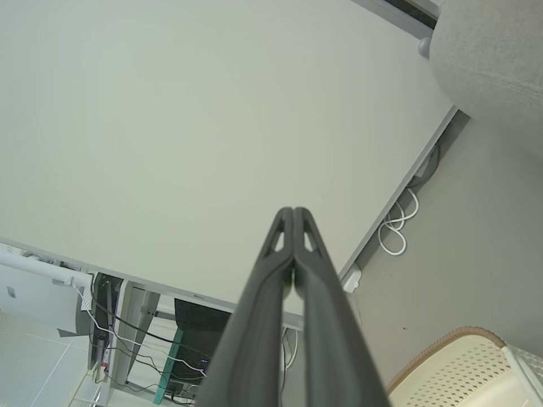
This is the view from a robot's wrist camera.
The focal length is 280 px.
Q1. What's the camera's distance to the basket seen at [478, 367]?
A1. The camera is separated from the basket seen at [478, 367] by 421 millimeters.

Q2. Determine whether the spot at pixel [26, 386] is positioned farther from the camera than the spot at pixel [341, 148].
A2. Yes.

Q3. What's the length of the vector from the basket seen at [478, 367] to the spot at pixel [341, 148]?
A3. The estimated distance from the spot at pixel [341, 148] to the basket seen at [478, 367] is 542 millimeters.

Q4. Does the spot at pixel [37, 249] fall at a range of less than 500 millimeters from the camera?
A4. No.

Q5. What's the distance from my viewpoint to the spot at pixel [207, 303]?
A5. The image puts the spot at pixel [207, 303] at a depth of 1026 millimeters.

